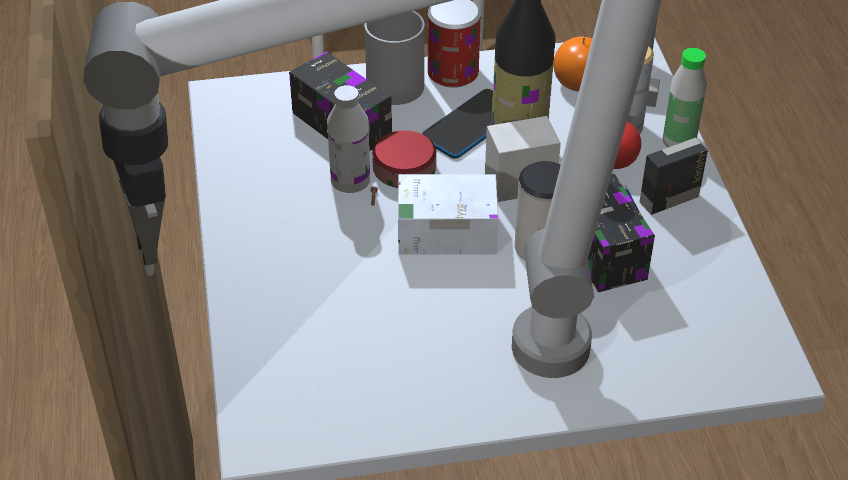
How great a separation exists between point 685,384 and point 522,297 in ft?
0.743

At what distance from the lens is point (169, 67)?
51.59 inches

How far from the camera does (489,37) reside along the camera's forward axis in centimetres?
347.4

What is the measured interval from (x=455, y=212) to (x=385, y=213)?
0.126 metres

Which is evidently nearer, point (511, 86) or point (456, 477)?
point (511, 86)

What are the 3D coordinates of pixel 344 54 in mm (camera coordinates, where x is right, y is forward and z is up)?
(-194, 3424, 453)

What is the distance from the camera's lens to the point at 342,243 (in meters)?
1.779

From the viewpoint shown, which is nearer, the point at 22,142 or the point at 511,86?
the point at 511,86

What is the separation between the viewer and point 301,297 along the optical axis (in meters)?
1.713

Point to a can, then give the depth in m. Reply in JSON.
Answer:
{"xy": [403, 156], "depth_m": 1.844}

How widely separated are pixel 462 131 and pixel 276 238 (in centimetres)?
31.2

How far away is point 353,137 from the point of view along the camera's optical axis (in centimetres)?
177.8

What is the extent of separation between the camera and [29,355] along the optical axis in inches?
108.10

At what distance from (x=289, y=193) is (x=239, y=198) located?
66 millimetres

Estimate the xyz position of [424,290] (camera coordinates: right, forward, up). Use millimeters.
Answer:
(1, 1722, -62)

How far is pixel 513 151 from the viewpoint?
1775 mm

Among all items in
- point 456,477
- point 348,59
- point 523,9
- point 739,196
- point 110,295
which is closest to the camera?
point 110,295

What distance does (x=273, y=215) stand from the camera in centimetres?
181.5
